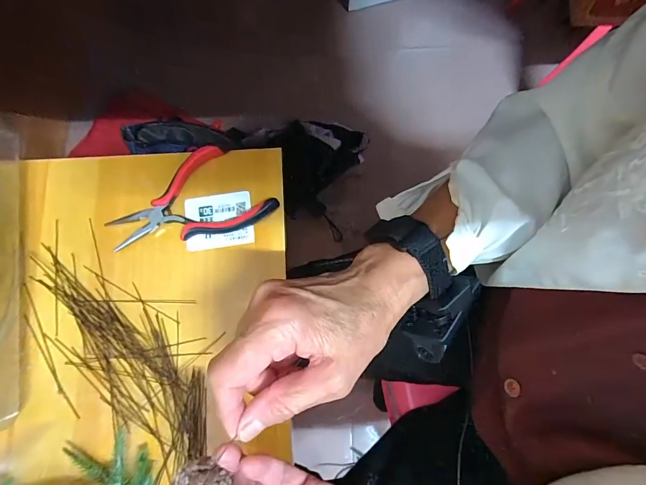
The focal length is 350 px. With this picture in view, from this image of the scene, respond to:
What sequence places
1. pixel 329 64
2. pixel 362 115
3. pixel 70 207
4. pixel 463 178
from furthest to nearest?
pixel 362 115
pixel 329 64
pixel 70 207
pixel 463 178

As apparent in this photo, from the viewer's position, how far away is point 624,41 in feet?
0.703

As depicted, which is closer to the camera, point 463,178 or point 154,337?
point 463,178

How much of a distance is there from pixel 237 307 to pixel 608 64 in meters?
0.316

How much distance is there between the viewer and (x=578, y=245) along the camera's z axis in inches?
7.92

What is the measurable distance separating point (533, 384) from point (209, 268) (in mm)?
270

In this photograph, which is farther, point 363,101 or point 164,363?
point 363,101

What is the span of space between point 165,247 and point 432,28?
0.923m

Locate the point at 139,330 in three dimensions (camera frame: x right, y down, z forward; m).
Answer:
(-0.153, 0.073, 0.289)

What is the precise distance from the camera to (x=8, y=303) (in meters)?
0.293

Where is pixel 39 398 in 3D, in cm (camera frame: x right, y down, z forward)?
(-22.6, 12.4, 27.8)

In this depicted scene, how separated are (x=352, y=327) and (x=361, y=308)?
0.013 meters

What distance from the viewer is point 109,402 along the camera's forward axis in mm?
277

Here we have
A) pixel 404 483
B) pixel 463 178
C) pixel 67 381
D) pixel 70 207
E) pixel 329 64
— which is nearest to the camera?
pixel 463 178

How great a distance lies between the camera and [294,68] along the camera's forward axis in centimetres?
88.9

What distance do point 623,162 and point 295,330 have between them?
0.191m

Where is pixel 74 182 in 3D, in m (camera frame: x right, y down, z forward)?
(-0.228, -0.055, 0.318)

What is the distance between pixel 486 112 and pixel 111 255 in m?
1.057

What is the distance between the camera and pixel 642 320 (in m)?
0.187

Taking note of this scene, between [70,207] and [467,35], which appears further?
[467,35]

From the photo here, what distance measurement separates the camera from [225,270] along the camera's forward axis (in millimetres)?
301

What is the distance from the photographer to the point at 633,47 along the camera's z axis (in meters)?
0.207

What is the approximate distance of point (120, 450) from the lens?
0.268m
